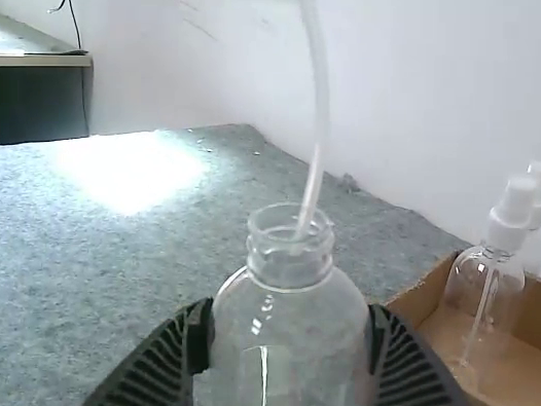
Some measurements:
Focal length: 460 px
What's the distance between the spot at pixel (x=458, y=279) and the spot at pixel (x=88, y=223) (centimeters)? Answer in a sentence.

The distance of the spot at pixel (x=458, y=279) from the spot at pixel (x=88, y=223) is about 33.7 centimetres.

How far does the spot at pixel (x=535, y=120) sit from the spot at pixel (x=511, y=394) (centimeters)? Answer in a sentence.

The spot at pixel (x=535, y=120) lies at a distance from the spot at pixel (x=511, y=394) of about 26.7 centimetres.

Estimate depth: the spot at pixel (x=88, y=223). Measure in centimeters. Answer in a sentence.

From where the picture was taken, the spot at pixel (x=88, y=223) is about 45.2 centimetres away.

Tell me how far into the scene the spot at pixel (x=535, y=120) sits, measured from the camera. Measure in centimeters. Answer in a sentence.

The spot at pixel (x=535, y=120) is at a depth of 43.9 centimetres.

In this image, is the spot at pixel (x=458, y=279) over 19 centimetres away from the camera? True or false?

true

